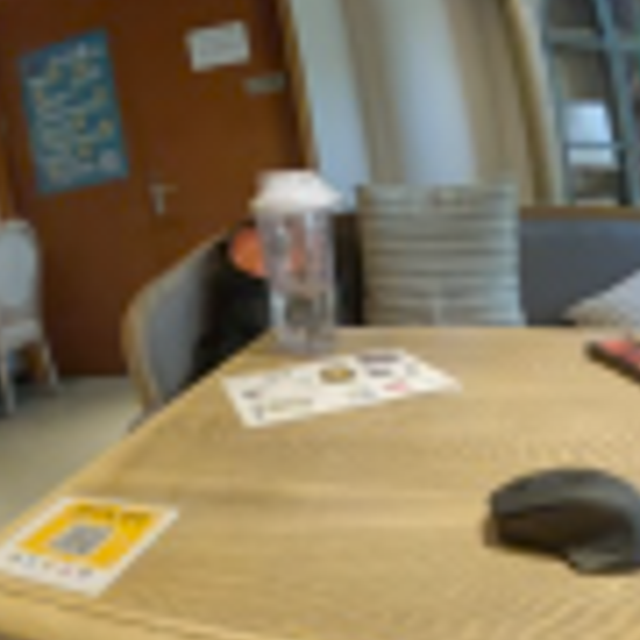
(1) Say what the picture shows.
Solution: The picture shows a wooden table with a clear lidded tumbler, a dark mouse and printed papers on it, in a room with a brown door and cushioned seating.
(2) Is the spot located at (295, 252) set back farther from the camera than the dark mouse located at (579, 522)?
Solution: Yes
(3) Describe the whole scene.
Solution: A light wooden table holds a clear tumbler with a white lid, a dark computer mouse and some printed papers. Behind it are a striped cushion on a grey seat, a pale curtain and a brown door with a blue poster. A light-coloured chair stands off to the left.
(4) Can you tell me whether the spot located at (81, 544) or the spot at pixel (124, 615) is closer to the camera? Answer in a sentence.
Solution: The spot at pixel (124, 615) is nearer the lens.
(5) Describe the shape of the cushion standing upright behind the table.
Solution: The cushion is roughly square.
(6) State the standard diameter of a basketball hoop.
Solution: 18 inches (about 46 cm)
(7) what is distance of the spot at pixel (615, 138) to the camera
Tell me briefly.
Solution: Roughly 2.4 meters from the viewpoint.
